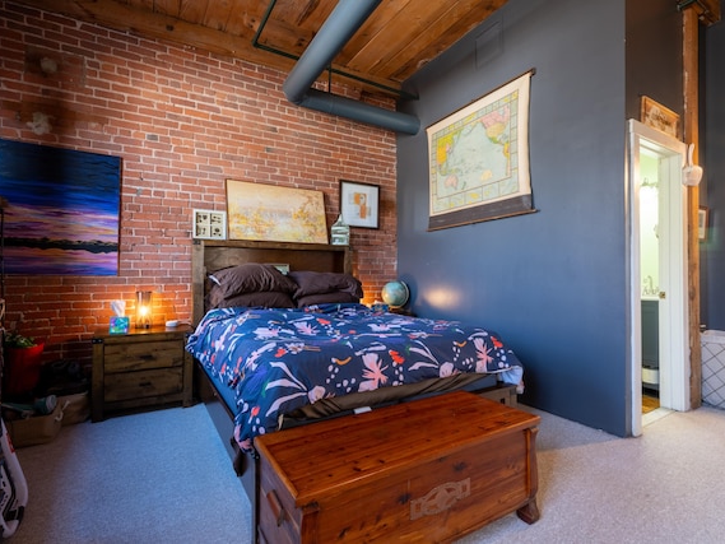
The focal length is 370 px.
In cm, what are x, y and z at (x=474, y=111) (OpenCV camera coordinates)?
(106, -151, 348)

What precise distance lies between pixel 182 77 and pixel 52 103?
1058mm

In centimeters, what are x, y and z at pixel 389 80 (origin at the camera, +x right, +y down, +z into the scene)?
(33, -233, 455)

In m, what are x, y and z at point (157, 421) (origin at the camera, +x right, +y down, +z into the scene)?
(-1.50, 1.09, 2.75)

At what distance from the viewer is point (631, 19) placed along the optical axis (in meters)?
2.46

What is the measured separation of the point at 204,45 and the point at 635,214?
3.90 metres

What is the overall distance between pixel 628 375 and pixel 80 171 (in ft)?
14.4

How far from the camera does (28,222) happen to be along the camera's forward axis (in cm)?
294

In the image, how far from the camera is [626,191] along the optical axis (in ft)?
7.92

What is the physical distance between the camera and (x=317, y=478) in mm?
1150

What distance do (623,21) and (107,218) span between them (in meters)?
4.13

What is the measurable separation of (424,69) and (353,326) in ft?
10.7

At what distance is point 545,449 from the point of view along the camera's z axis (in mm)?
2244

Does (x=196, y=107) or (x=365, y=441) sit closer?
(x=365, y=441)

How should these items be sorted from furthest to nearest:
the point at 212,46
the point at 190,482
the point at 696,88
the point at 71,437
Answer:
the point at 212,46 → the point at 696,88 → the point at 71,437 → the point at 190,482

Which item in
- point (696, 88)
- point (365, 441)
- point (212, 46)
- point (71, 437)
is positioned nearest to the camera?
point (365, 441)

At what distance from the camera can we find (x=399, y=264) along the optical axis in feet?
15.3

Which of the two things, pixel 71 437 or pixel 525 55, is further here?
pixel 525 55

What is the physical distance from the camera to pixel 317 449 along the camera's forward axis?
1.34 meters

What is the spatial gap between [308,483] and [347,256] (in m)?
3.13

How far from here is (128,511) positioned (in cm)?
170

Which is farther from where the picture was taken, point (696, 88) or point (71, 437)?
point (696, 88)

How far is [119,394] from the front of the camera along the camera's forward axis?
280 centimetres
